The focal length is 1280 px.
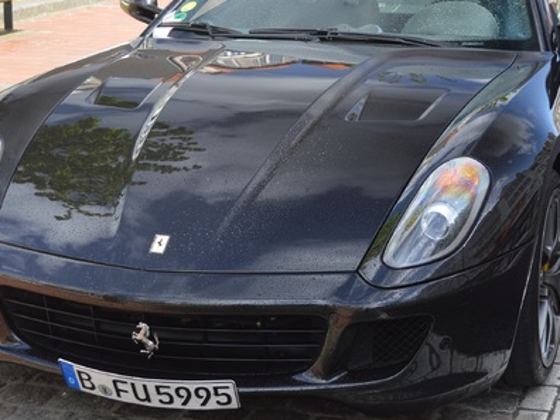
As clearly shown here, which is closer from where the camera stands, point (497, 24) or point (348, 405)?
point (348, 405)

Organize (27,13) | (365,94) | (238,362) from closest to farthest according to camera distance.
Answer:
(238,362) → (365,94) → (27,13)

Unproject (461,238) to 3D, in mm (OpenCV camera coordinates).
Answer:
(542, 85, 3811)

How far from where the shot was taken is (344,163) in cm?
408

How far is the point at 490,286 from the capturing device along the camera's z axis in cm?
384

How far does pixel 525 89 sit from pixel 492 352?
3.58 feet

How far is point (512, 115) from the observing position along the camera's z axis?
432 centimetres

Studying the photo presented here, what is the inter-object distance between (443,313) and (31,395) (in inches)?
60.6

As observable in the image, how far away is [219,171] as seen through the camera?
4.08m

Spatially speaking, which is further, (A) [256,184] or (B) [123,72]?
(B) [123,72]

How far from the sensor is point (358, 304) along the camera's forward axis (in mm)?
3670

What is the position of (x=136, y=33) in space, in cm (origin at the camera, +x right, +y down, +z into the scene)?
(-143, -176, 1274)

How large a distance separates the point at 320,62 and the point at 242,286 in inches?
56.4

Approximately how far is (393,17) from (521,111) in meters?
1.14

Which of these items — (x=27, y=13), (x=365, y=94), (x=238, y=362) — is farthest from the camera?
(x=27, y=13)

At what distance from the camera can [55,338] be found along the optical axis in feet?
13.2

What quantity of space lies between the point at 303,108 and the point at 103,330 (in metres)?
1.07

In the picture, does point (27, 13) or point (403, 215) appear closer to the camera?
point (403, 215)

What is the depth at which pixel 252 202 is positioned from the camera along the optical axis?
12.9 ft

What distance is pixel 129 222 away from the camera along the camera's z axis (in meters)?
3.93

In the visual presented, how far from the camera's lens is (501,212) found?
3.91 m

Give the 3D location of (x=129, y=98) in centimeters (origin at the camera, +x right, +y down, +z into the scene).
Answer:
(-54, -40, 462)

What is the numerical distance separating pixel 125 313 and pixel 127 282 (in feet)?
0.34
